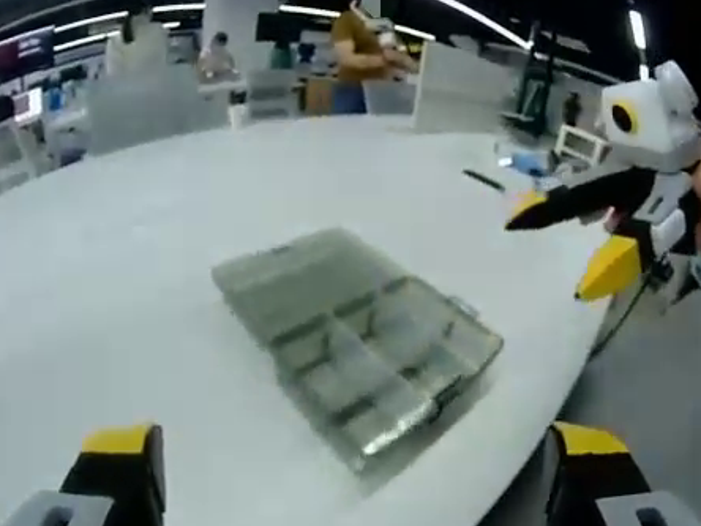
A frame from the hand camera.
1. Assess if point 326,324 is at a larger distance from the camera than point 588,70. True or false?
false
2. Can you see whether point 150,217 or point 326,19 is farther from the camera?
point 326,19
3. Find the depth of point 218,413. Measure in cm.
23.1
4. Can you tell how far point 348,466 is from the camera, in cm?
20.9
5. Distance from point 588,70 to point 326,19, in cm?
423.3
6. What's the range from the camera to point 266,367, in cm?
27.6
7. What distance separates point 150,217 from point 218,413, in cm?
39.1
